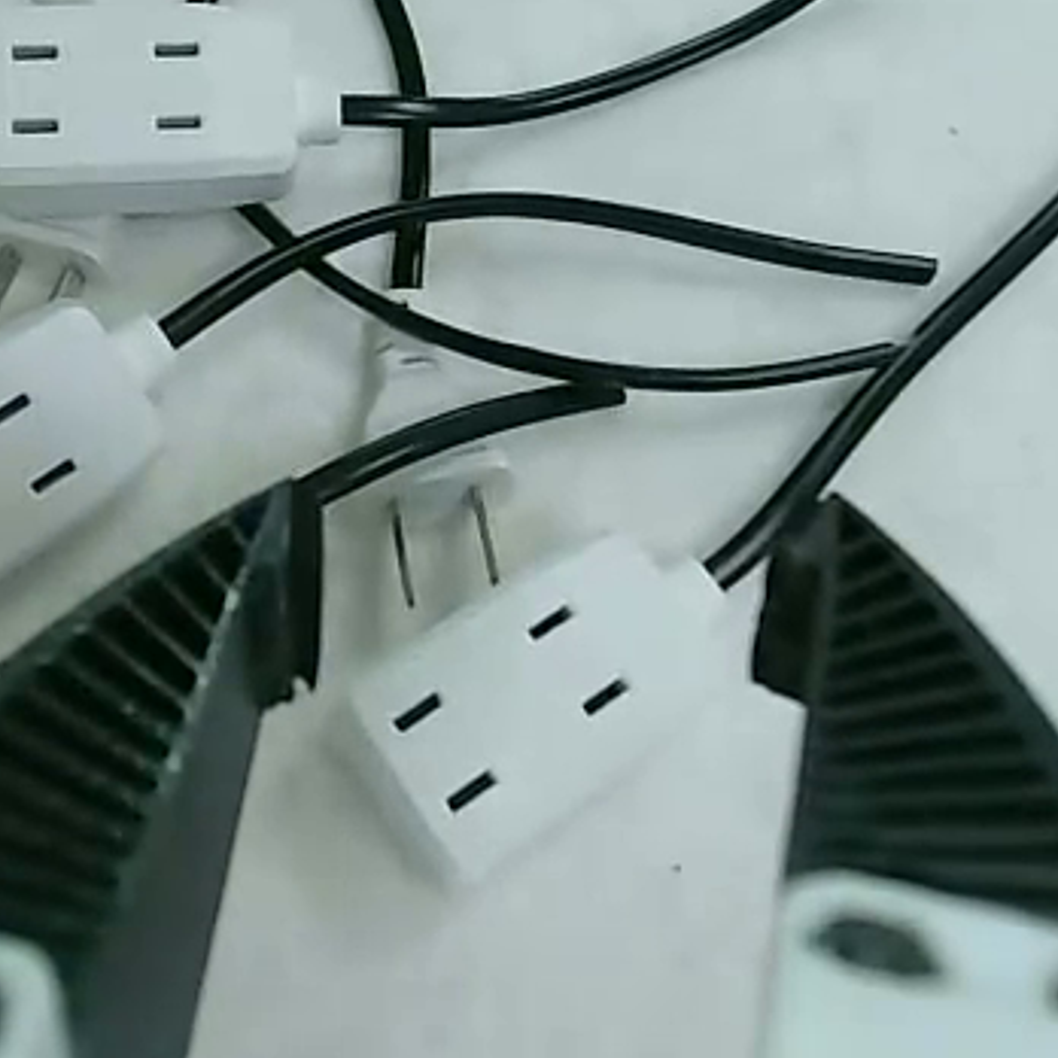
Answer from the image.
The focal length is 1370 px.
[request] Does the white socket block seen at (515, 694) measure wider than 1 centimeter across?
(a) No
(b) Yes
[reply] (b)
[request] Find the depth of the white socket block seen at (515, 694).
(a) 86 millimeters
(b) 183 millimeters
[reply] (b)
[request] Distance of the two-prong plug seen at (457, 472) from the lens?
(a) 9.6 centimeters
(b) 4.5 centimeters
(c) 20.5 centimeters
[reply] (c)
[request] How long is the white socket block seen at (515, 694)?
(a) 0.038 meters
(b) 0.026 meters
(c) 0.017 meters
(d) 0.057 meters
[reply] (d)
